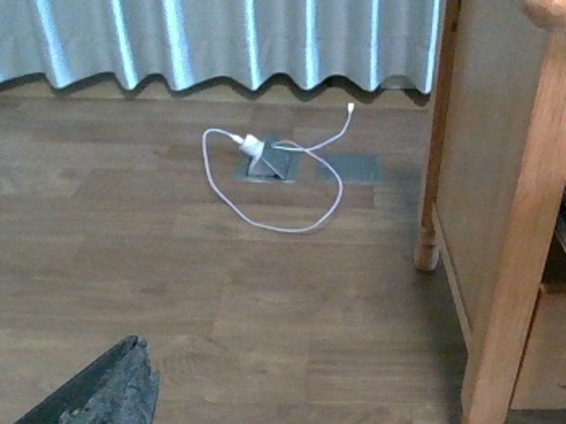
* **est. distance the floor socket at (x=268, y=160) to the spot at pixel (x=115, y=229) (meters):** 0.34
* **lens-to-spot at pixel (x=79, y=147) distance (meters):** 1.36
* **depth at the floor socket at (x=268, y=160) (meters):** 1.28
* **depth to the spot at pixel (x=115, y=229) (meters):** 1.09
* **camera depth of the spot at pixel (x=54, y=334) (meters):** 0.89
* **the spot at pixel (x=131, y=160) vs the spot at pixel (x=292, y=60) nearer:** spot at pixel (x=131, y=160)
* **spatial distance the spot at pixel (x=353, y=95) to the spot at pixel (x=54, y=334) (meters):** 0.97
